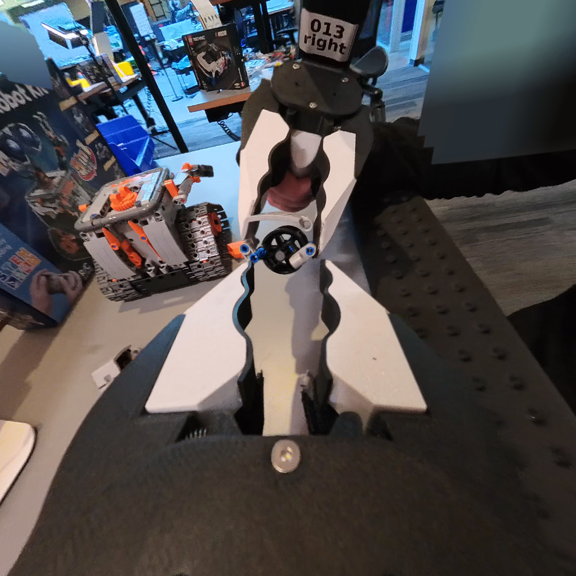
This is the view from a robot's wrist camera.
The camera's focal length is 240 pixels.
From this vantage point, how far off is the spot at pixel column 234, row 57? (Unit: mm)
Answer:
1327 mm
From this vantage point, how far off is the spot at pixel column 40, row 505? (Unit: mm)
Answer:
196 mm
From this vantage point, how far off is the spot at pixel column 96, row 50? (Unit: mm)
Answer:
2253 mm
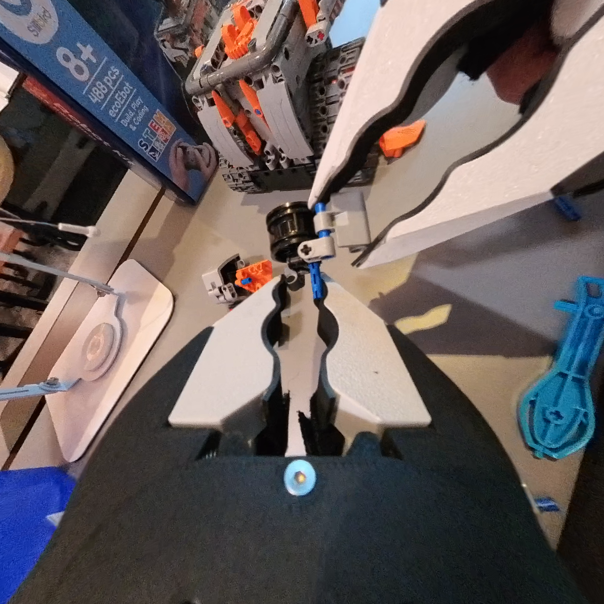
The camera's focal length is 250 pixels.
From this vantage point, how far off is the spot at pixel column 28, row 11? (Unit: mm)
Answer:
190 mm
From this vantage point, how far off is the spot at pixel column 115, row 1? (Unit: mm)
Answer:
224 mm
From this vantage point, how far off is the spot at pixel column 288, row 447? (Unit: mm)
Answer:
186 mm
